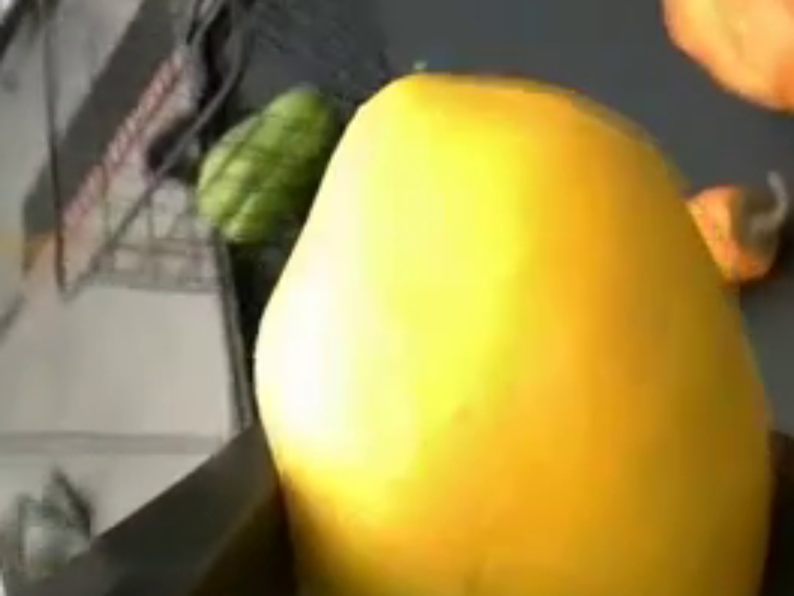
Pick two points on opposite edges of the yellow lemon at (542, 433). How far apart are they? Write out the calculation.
True size ≈ 4.7 cm
Edges: (266, 433), (768, 433)
Apparent size = 768 − 266 = 502 px
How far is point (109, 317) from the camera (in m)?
3.06
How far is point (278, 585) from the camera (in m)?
0.09
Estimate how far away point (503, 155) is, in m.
0.09
